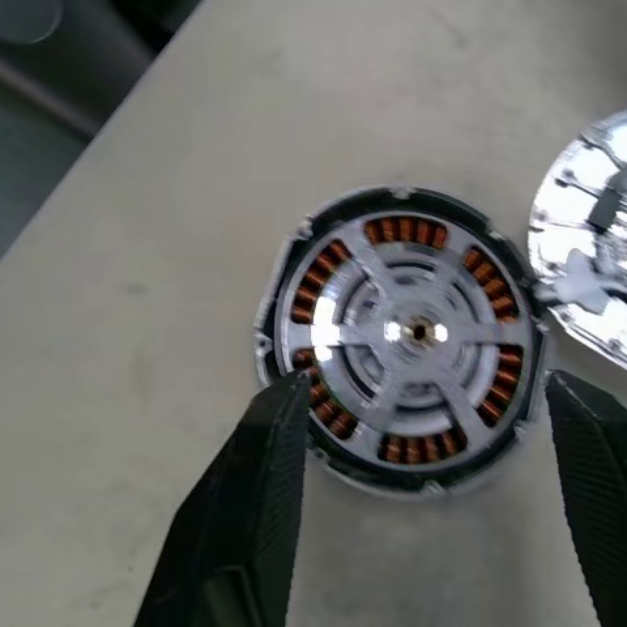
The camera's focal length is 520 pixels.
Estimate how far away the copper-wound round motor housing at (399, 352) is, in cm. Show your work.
Actual size ≈ 7.8 cm
Opposite edges: (399, 188), (399, 494)
Size in pixels = 494 − 188 = 306 px
Distance = focal length × actual size / size in pixels = 520 × 7.8 / 306 = 13.3 cm
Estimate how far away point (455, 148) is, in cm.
16.4
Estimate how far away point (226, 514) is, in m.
0.066
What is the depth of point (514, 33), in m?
0.175
